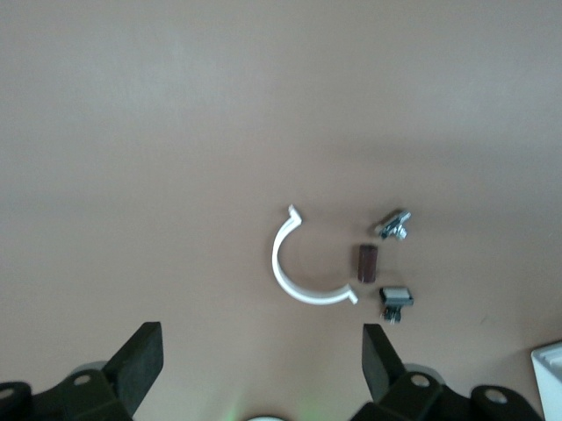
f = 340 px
<question>Should a hand pushing the white curved bracket toward the gripper rest on its right side, camera's view?</question>
<answer>yes</answer>
<question>Measuring the gap starting at the white curved bracket and ending at the gripper, which direction would the ruler point, from the camera's view, right or left?</question>
<answer>left</answer>
